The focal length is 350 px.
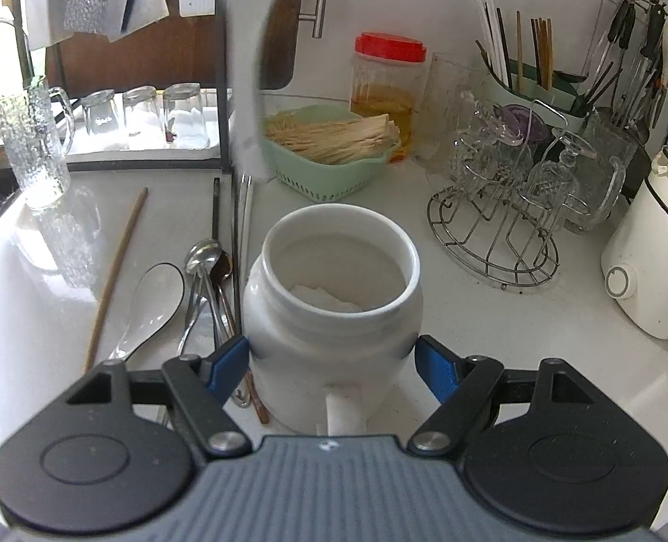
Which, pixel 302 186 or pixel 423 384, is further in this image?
pixel 302 186

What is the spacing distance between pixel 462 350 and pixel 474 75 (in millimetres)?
364

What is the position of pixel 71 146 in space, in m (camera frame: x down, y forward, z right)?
(-0.174, 0.368, -0.377)

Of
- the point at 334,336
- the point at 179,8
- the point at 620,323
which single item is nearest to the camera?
the point at 334,336

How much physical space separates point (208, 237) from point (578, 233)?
483mm

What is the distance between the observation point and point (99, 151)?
400 mm

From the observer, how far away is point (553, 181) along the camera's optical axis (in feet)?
1.099

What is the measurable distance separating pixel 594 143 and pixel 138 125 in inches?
24.53

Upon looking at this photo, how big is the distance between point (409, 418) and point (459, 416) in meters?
0.178

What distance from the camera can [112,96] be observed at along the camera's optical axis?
0.379 m

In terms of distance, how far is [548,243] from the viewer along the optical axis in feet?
1.238

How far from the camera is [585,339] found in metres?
0.284

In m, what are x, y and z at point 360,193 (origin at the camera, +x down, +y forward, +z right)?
(-0.091, 0.400, 0.032)

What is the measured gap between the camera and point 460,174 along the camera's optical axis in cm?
35.5

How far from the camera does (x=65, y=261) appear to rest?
0.278m

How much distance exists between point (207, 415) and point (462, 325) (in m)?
0.262

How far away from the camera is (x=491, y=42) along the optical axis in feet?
1.094

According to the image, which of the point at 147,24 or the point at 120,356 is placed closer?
the point at 120,356

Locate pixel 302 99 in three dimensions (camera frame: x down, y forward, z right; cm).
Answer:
(-27.1, 49.9, -4.9)

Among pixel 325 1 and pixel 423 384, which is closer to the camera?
pixel 423 384

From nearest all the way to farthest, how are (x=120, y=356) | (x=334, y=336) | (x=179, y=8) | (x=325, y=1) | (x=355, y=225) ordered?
1. (x=334, y=336)
2. (x=355, y=225)
3. (x=120, y=356)
4. (x=179, y=8)
5. (x=325, y=1)

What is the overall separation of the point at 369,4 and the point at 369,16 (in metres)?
0.019

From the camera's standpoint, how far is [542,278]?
0.337m
